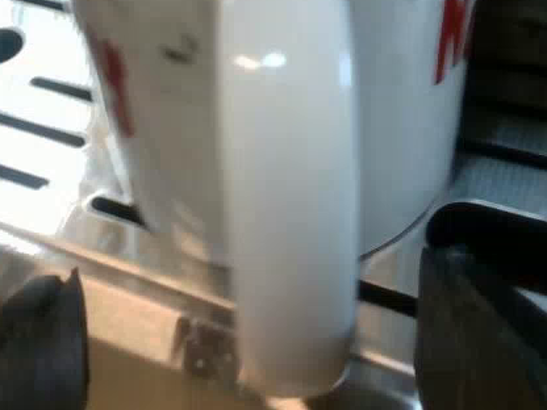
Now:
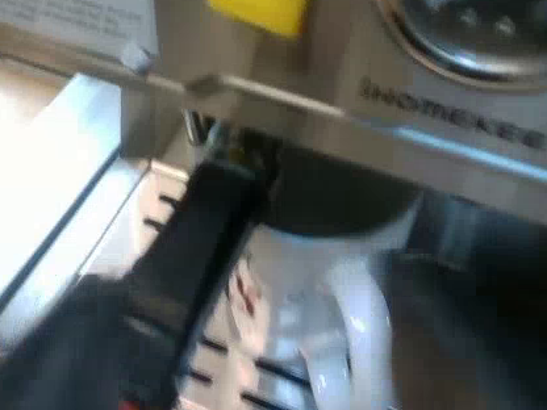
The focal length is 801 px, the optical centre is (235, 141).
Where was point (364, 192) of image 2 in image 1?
out of view
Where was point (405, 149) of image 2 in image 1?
out of view
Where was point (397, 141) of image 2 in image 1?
out of view
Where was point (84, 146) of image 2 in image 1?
out of view
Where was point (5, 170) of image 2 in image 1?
out of view
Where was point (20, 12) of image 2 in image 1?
out of view
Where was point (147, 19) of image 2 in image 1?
out of view
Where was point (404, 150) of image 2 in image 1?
out of view
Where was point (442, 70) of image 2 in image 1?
out of view
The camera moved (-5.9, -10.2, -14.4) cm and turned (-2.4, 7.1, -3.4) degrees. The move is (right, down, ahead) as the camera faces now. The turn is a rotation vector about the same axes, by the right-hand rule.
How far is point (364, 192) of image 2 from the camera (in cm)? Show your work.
Same point in image 1: out of view, so can't triangulate
Estimated depth ~ 28.8 cm
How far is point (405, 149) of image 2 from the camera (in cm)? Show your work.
Same point in image 1: out of view, so can't triangulate
Estimated depth ~ 18.6 cm
